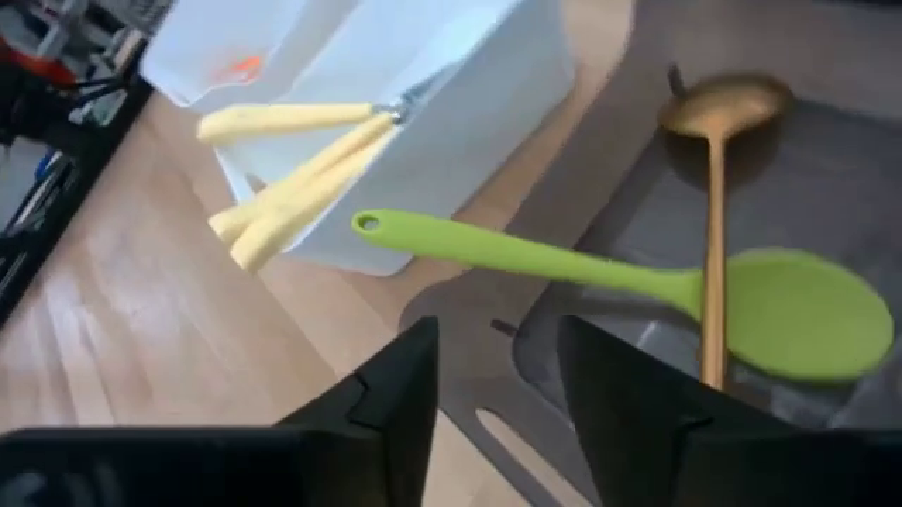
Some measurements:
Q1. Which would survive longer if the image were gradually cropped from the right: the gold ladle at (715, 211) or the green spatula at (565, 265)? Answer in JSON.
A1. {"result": "the green spatula"}

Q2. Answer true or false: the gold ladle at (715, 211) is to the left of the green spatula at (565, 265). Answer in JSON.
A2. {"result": "false"}

